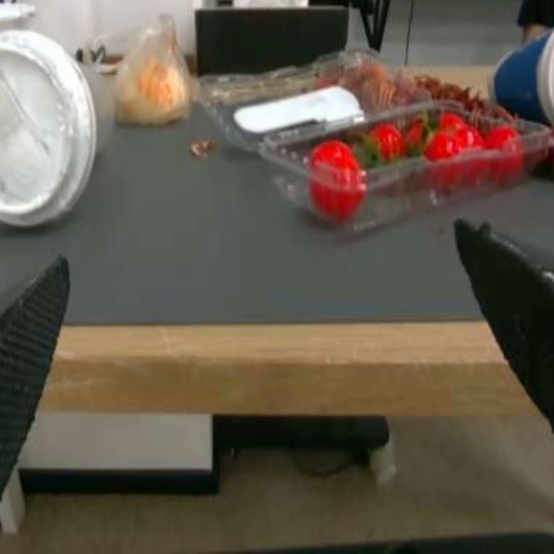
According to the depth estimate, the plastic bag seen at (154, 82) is 47.7 cm from the camera.
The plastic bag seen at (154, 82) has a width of 7.3 cm.
